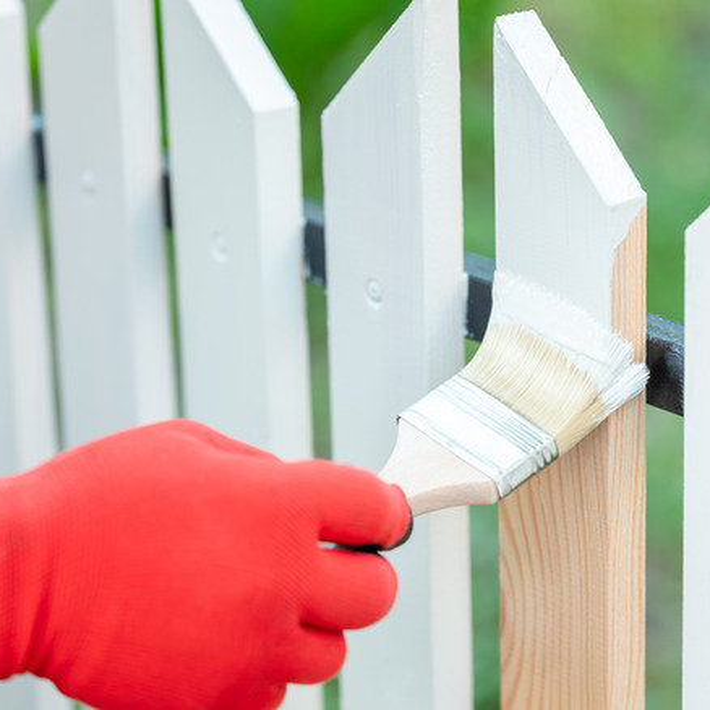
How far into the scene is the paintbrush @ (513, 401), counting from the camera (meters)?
That's 0.952m.

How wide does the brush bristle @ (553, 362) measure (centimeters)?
About 6.7cm across.

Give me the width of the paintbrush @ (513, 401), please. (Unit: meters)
I'd estimate 0.055m.

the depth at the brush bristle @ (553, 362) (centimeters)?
About 94.8cm from the camera.

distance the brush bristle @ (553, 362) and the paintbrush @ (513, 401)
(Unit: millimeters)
Straight line: 24mm.

